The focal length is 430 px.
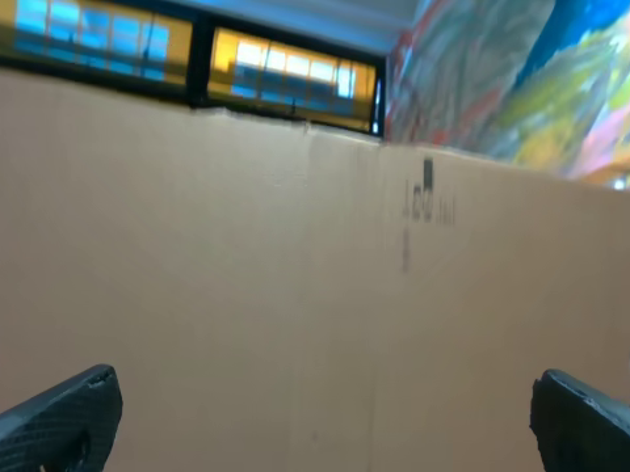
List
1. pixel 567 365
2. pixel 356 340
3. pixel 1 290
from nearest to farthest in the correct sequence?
pixel 1 290 → pixel 356 340 → pixel 567 365

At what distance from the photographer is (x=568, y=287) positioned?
0.862 m

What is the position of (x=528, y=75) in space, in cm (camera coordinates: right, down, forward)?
(94.3, -71.0, 184.2)

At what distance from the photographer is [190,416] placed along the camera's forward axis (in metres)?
0.631

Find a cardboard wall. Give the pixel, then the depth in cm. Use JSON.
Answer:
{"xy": [327, 420], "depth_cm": 68.4}

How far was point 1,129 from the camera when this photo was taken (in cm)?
62.8

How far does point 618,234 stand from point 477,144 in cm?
126.8

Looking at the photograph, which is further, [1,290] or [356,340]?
[356,340]

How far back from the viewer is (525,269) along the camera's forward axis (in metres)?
0.838

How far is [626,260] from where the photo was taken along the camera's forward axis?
91.8 cm

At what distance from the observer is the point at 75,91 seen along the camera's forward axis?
2.181 feet

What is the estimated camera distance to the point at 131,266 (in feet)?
2.110

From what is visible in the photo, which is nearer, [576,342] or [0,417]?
[0,417]

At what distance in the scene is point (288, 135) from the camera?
0.747m

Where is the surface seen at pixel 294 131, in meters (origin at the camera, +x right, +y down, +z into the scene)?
(-0.035, -0.183, 0.752)

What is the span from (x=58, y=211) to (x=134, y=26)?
8.447ft

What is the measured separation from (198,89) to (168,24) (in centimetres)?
46.0

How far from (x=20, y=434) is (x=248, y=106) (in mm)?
3103
